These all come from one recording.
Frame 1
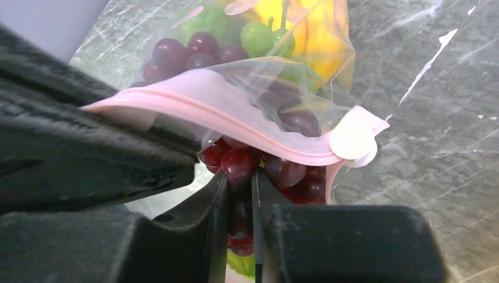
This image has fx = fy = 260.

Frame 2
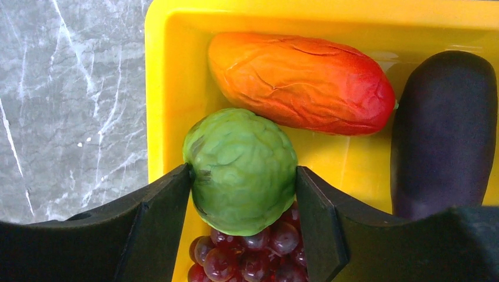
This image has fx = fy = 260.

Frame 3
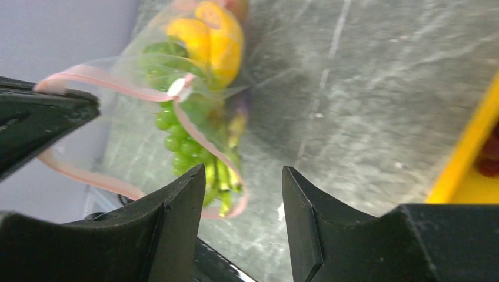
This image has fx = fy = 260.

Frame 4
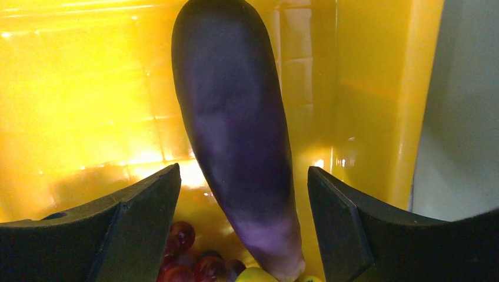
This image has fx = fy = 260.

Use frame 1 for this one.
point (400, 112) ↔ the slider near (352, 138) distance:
8.5 inches.
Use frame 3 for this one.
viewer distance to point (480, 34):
9.9 inches.
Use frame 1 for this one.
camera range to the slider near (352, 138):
4.2 inches.
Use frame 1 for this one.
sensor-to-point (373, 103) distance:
11.5 inches.
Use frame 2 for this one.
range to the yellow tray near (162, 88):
5.3 inches.
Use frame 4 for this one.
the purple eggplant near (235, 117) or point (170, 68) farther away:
Point (170, 68).
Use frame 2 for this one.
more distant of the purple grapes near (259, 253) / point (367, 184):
Point (367, 184).
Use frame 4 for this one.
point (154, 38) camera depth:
5.4 inches.
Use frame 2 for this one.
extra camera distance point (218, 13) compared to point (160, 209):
1.6 inches.
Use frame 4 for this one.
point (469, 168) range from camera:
4.8 inches.
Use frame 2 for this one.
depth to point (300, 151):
7.6 inches.
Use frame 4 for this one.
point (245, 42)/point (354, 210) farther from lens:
Point (245, 42).
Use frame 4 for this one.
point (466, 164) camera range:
4.8 inches.
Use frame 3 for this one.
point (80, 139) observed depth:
24.4 inches.
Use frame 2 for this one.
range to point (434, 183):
5.7 inches.
